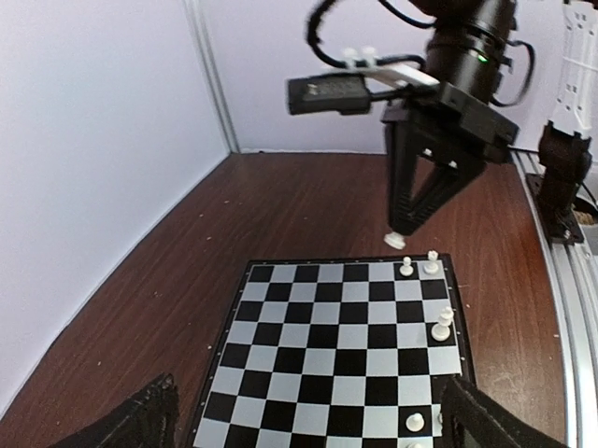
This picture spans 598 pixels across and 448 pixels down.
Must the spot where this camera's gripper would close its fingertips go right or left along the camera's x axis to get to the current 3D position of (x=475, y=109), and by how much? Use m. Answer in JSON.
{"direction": "right", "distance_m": 0.095}

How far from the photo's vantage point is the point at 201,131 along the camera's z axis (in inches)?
29.55

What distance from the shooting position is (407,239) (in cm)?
44.9

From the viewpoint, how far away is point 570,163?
0.342 metres

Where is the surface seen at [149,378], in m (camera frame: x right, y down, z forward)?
(-0.196, 0.181, 0.329)

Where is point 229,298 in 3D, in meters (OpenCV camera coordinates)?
(-0.108, 0.090, 0.418)

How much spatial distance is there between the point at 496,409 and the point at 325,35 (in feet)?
2.327

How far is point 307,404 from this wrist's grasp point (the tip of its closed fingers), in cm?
21.0

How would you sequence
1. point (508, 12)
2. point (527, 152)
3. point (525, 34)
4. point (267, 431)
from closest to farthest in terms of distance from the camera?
point (508, 12)
point (267, 431)
point (525, 34)
point (527, 152)

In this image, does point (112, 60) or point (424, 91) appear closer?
point (424, 91)

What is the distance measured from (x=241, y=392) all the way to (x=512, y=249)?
403mm

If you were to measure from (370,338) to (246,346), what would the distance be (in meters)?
0.138

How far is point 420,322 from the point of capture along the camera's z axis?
1.047 feet

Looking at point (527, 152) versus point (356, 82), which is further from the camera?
point (527, 152)

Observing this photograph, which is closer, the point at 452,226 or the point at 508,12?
the point at 508,12

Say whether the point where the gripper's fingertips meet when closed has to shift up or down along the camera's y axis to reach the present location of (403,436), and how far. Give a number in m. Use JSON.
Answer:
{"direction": "down", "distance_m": 0.126}

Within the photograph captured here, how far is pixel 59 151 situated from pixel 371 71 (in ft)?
1.718

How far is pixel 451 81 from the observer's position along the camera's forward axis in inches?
6.81

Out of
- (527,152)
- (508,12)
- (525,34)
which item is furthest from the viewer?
(527,152)

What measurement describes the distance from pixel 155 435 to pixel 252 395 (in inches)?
9.18

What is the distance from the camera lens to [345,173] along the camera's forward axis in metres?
0.628

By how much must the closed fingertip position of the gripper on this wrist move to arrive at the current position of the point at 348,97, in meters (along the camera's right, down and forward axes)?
(0.023, -0.134, 0.083)

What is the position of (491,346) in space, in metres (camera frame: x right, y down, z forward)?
(0.202, 0.125, 0.290)

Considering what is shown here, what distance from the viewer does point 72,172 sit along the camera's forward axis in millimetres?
442

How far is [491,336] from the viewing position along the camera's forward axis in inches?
11.80

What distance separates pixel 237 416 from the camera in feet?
0.882

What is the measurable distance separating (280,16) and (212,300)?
0.611 meters
